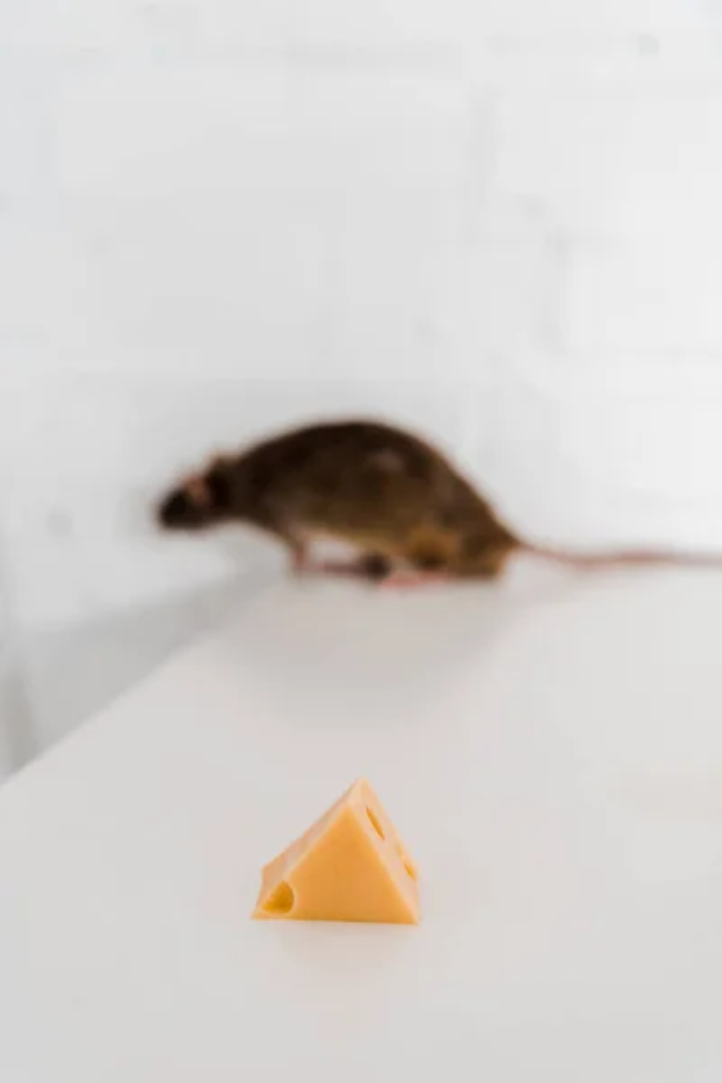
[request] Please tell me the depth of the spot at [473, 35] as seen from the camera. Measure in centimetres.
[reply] about 52.3 centimetres
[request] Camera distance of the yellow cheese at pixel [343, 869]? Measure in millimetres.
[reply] about 351 millimetres
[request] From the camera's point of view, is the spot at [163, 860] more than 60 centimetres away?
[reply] no
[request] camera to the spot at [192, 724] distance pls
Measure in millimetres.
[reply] about 426 millimetres
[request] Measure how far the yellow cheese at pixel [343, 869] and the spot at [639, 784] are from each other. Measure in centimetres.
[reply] about 9.2 centimetres
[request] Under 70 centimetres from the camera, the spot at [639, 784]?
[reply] yes
